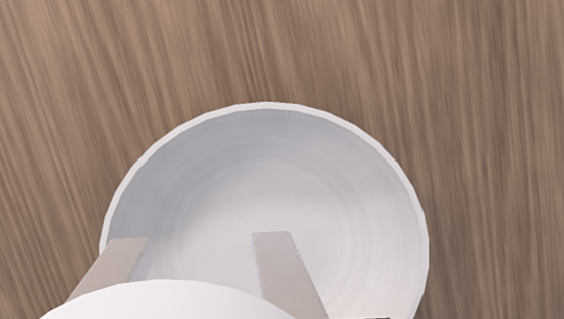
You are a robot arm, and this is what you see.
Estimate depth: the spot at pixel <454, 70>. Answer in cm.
Close to 27.6 centimeters.
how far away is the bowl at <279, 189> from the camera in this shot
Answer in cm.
27.4 centimeters or so.
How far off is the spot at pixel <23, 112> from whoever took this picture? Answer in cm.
The camera is 25.4 centimeters from the spot at pixel <23, 112>.
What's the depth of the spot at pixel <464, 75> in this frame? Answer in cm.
About 27.7 centimeters.
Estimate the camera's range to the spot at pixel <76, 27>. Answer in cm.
It's 24.9 centimeters away.
